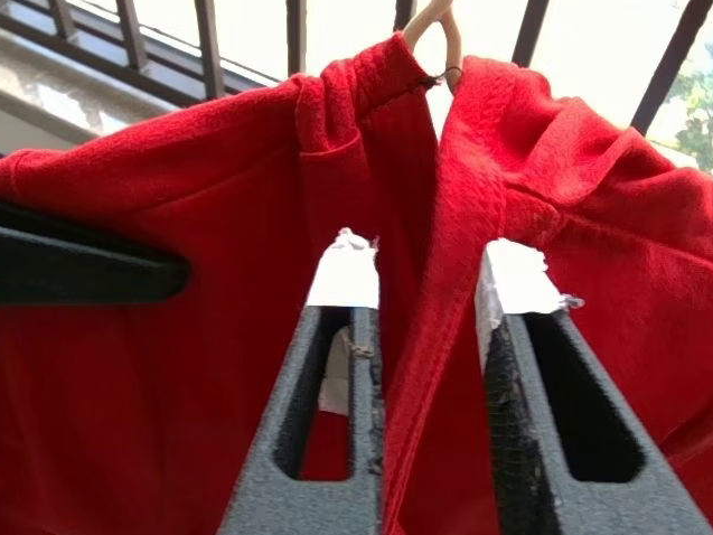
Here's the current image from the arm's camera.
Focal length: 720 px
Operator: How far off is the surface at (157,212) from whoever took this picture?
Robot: I'd say 16.4cm.
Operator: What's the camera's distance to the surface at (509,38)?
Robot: I'd say 75.1cm.
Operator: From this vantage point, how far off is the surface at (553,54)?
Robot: Estimated at 74.6cm.
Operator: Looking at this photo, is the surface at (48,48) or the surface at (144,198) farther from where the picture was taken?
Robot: The surface at (48,48).
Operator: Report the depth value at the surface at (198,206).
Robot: Close to 16.2cm.
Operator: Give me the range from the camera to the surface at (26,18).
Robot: Its depth is about 109.0cm.
